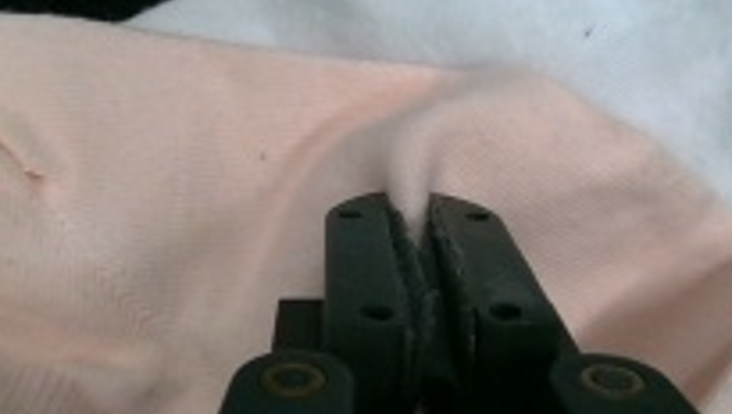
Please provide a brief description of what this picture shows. A black two-fingered gripper is pinching a fold of pale pink fabric, with a whitish surface visible behind it.
Tell me how far it is between the point located at column 655, row 23 and the point located at column 119, row 237. Answer in cm. Just the number. 8.6
From this vantage point, how far off is the point located at column 119, row 237? Answer in cm. Just the number. 11.7
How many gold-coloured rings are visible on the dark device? Two
As seen in the photo, which lies farther from the camera: the point located at column 655, row 23 or point column 519, row 376? point located at column 655, row 23
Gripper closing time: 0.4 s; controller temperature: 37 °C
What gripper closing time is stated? The stated gripper closing time is 0.4 s.
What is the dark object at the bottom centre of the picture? A black gripper
Say the depth of point column 562, row 205. Answer in cm. Just the number. 9.9
